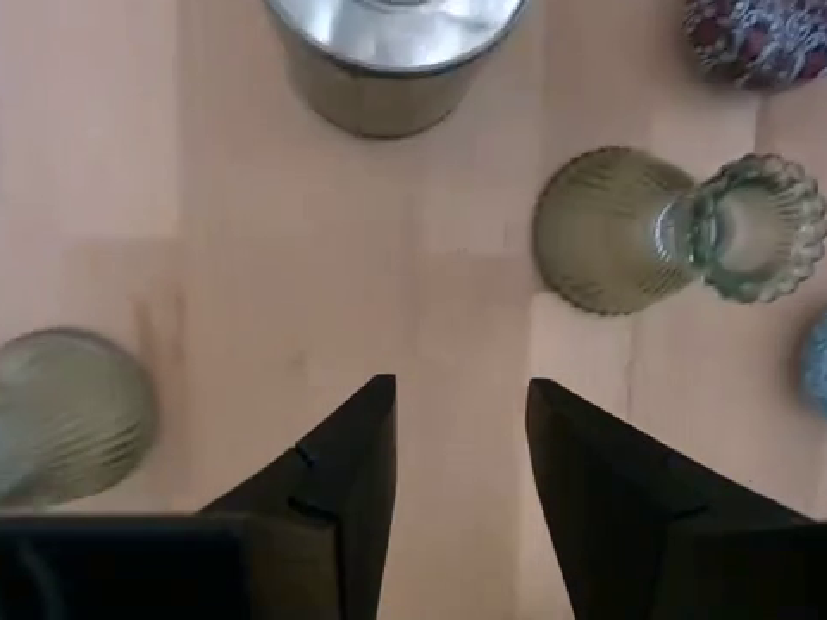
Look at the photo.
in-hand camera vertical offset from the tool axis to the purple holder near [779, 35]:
Up: 8 cm.
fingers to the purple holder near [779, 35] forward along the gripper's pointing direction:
11 cm.
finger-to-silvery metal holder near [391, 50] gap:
9 cm.
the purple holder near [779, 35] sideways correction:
Right: 11 cm.
